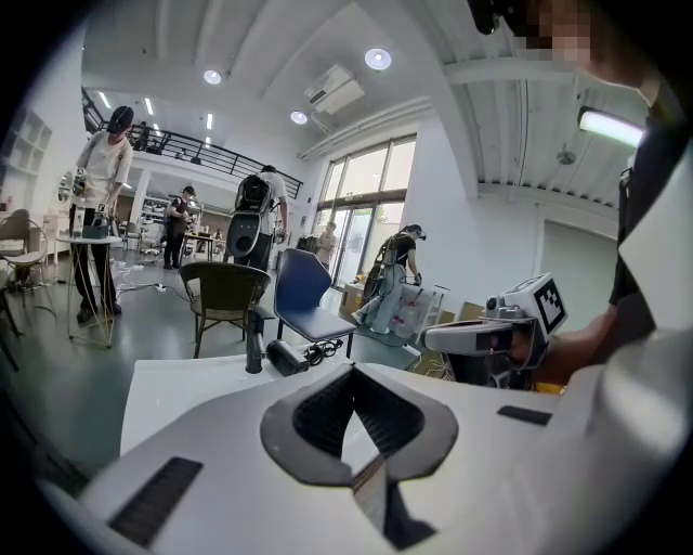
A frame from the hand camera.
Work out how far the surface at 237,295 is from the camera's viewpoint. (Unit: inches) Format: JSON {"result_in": 30.4}
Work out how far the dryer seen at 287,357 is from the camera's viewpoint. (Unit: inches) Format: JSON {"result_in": 15.1}
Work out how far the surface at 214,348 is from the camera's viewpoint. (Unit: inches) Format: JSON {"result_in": 38.4}
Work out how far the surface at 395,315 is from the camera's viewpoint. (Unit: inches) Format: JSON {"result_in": 91.2}
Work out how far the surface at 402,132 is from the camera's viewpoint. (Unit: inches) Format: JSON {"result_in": 128.5}
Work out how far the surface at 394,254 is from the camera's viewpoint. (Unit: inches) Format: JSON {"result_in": 75.8}
